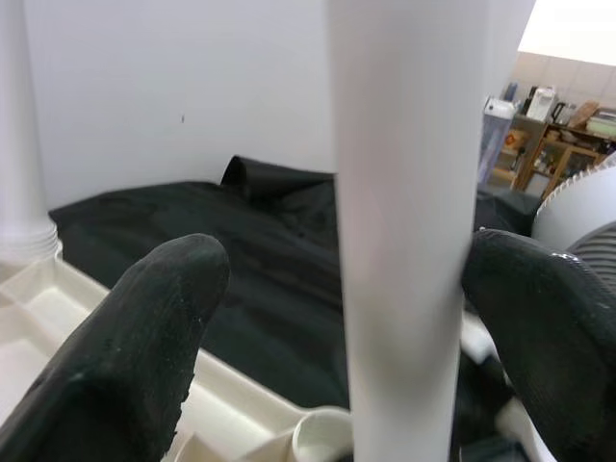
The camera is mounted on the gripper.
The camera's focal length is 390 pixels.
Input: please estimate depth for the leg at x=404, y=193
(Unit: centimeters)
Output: 8.1 centimetres.
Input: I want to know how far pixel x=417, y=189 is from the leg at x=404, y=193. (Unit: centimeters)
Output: 0.3 centimetres.
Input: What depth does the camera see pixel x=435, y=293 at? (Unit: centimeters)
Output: 8.9 centimetres.
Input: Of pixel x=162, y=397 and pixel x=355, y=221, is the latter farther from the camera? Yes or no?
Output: Yes.
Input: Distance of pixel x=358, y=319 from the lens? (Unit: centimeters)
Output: 9.6 centimetres.
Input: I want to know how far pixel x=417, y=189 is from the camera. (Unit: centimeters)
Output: 8.1 centimetres.
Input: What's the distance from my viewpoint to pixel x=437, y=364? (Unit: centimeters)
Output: 9.6 centimetres.
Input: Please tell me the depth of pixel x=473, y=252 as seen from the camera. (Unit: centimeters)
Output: 9.0 centimetres.
